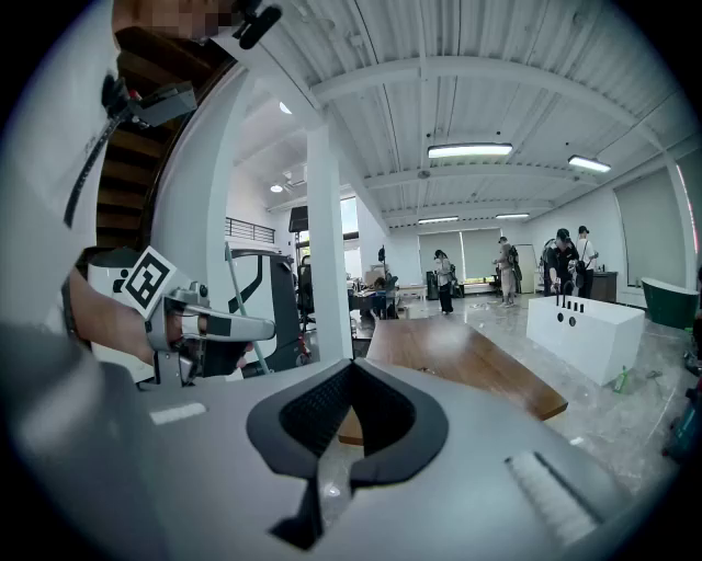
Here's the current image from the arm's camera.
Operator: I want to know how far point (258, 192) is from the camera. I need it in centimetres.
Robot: 677 centimetres
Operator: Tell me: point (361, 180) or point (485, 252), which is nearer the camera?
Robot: Point (361, 180)
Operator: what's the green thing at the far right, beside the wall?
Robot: looks like a bathtub
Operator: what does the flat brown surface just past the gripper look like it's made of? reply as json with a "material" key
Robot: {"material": "wood"}
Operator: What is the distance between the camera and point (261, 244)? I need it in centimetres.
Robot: 719 centimetres
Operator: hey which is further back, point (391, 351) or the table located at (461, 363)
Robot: Point (391, 351)
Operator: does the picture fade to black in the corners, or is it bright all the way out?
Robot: fades to black in the corners
